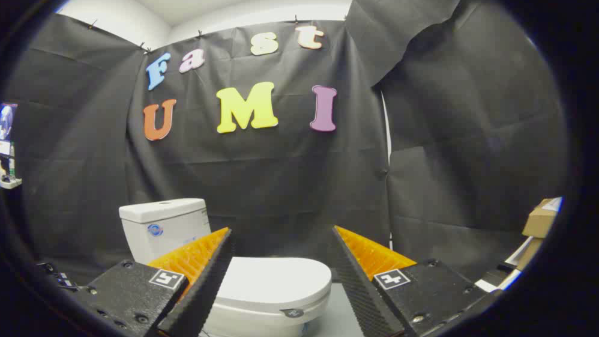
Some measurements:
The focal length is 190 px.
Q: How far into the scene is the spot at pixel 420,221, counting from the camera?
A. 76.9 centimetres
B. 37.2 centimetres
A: A
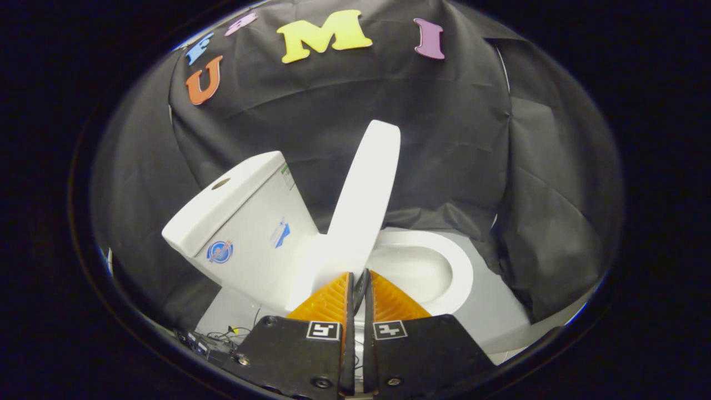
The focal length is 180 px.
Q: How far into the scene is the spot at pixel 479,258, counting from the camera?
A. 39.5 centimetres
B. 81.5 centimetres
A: B
